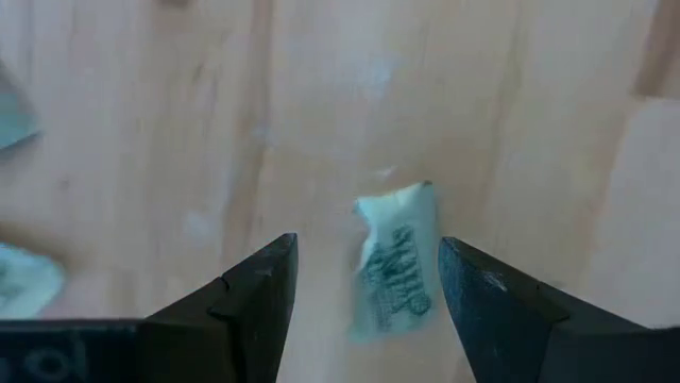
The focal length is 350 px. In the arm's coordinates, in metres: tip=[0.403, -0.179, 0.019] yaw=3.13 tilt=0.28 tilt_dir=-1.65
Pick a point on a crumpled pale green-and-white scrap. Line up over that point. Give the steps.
Crumpled pale green-and-white scrap: pixel (395, 273)
Where the gripper would land: (370, 246)
Gap right in the picture ≈ 0.009 m
Gap up in the picture ≈ -0.010 m
Picture right, in the arm's axes = (cos(yaw), sin(yaw)) = (cos(3.13), sin(3.13)) = (-1.000, 0.012)
Picture up, in the arm's axes = (-sin(yaw), cos(yaw)) = (-0.012, -1.000)
Move = gap right × picture right + gap up × picture up = 0.009 × (-1.000, 0.012) + (-0.010) × (-0.012, -1.000) = (-0.009, 0.010) m
Goal = tip + move = (0.403, -0.179) + (-0.009, 0.010) = (0.394, -0.169) m
Distance to move = √((-0.009)² + 0.010²) = 0.013 m
Lined up already (within 0.02 m)? 0.013 < 0.02, so yes
